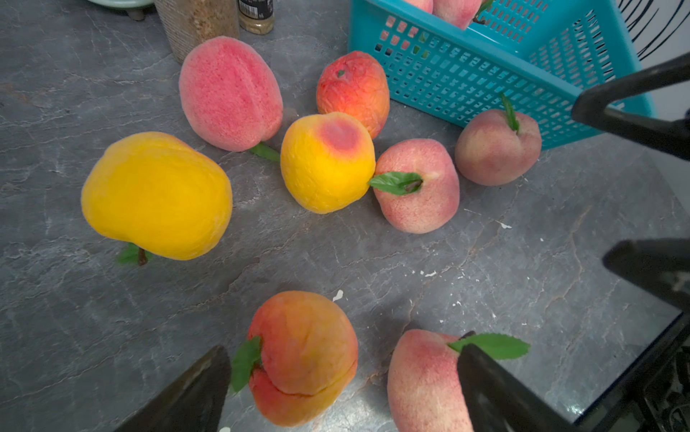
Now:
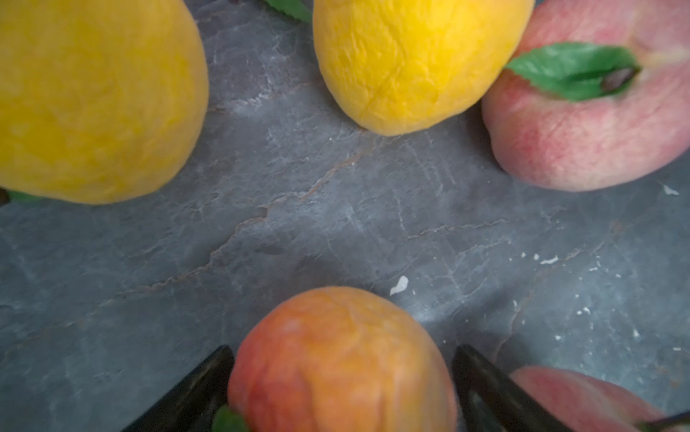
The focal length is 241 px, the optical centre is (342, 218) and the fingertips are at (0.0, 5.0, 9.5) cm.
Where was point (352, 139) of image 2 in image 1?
[305, 215]
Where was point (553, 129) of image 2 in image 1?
[395, 206]
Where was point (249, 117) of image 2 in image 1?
[248, 210]
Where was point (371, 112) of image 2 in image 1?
[310, 205]
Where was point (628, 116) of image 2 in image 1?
[421, 200]
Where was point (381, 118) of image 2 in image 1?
[315, 208]
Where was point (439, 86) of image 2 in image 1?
[336, 196]
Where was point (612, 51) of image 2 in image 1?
[410, 174]
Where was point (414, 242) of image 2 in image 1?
[345, 269]
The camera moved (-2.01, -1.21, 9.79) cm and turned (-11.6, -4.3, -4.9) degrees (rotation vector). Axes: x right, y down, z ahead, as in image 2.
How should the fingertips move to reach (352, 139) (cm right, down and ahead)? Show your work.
Match in image 1: (305, 215)
Lens distortion: small
Without the rotation = (305, 215) rotated by (11.6, 4.3, 4.9) degrees = (325, 163)
Shift in x = 325 − 352 = -27 px
Pixels from centre = 325 − 342 = -17 px
Depth = (focal length × move right − pixels from centre × move ahead) / shift = (241 × (-2.01) − (-17) × 9.79) / (-27) = (-484.41 − (-166.43)) / (-27) = -317.98 / (-27) = 11.8 cm
Right of the camera ≈ 0.5 cm
Down from the camera ≈ -3.6 cm
From the fingertips = (right, down, depth) − fingertips = (0.5, -3.6, 11.8) − (0.0, 5.0, 9.5) = (0.5, -8.6, 2.3) cm
Between the fingers? no
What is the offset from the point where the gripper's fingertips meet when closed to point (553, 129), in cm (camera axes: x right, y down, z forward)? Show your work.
Match in image 1: (395, 206)
Lens distortion: small
Without the rotation = (395, 206) rotated by (11.6, 4.3, 4.9) degrees = (419, 161)
Shift in x = 419 − 553 = -134 px
Pixels from centre = 419 − 342 = 77 px
Depth = (focal length × move right − pixels from centre × move ahead) / shift = (241 × (-2.01) − 77 × 9.79) / (-134) = (-484.41 − 753.83) / (-134) = -1238.24 / (-134) = 9.2 cm
Right of the camera ≈ 8.1 cm
Down from the camera ≈ -3.2 cm
From the fingertips = (right, down, depth) − fingertips = (8.1, -3.2, 9.2) − (0.0, 5.0, 9.5) = (8.1, -8.2, -0.3) cm
Between the fingers? no
